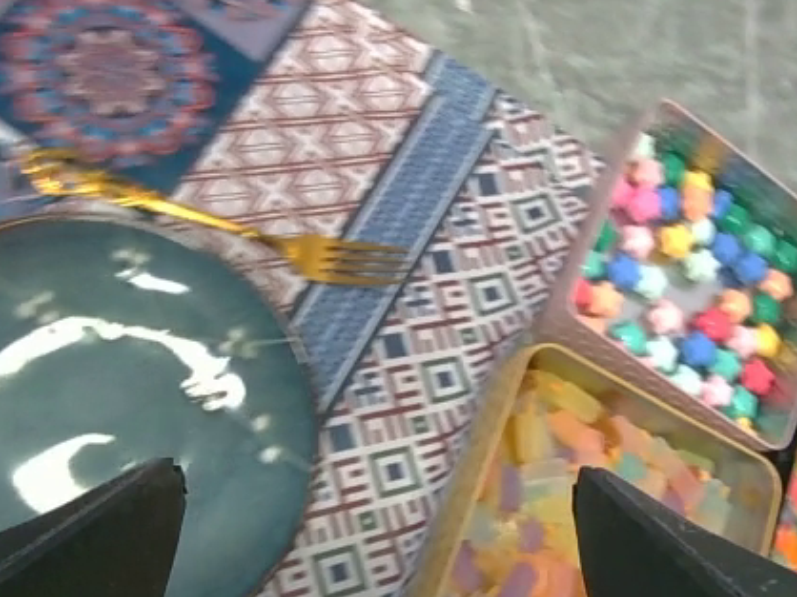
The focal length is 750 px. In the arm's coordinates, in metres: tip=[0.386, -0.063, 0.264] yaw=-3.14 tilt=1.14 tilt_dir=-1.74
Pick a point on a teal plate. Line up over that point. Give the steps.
Teal plate: pixel (60, 349)
Where the gripper would land: (230, 529)
Offset right in the image ≈ -0.086 m
Offset up in the image ≈ 0.082 m
Image right, in the arm's axes = (cos(yaw), sin(yaw)) = (cos(-3.14), sin(-3.14)) = (-1.000, -0.002)
Image up, in the arm's axes = (-sin(yaw), cos(yaw)) = (0.002, -1.000)
Move = offset right × image right + offset up × image up = -0.086 × (-1.000, -0.002) + 0.082 × (0.002, -1.000) = (0.086, -0.082) m
New position = tip + move = (0.386, -0.063) + (0.086, -0.082) = (0.472, -0.145) m
Distance to move = √(0.086² + (-0.082)²) = 0.119 m
Lined up before moving (within 0.02 m)? 0.119 ≥ 0.02, so no
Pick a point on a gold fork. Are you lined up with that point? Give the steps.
Gold fork: pixel (336, 262)
Where the gripper would land: (230, 529)
Offset right in the image ≈ 0.049 m
Offset up in the image ≈ 0.150 m
Image right, in the arm's axes = (cos(yaw), sin(yaw)) = (cos(-3.14), sin(-3.14)) = (-1.000, -0.002)
Image up, in the arm's axes = (-sin(yaw), cos(yaw)) = (0.002, -1.000)
Move = offset right × image right + offset up × image up = 0.049 × (-1.000, -0.002) + 0.150 × (0.002, -1.000) = (-0.049, -0.150) m
New position = tip + move = (0.386, -0.063) + (-0.049, -0.150) = (0.337, -0.213) m
Distance to move = √((-0.049)² + (-0.150)²) = 0.158 m
Lined up (within 0.02 m)? 0.158 ≥ 0.02, so no
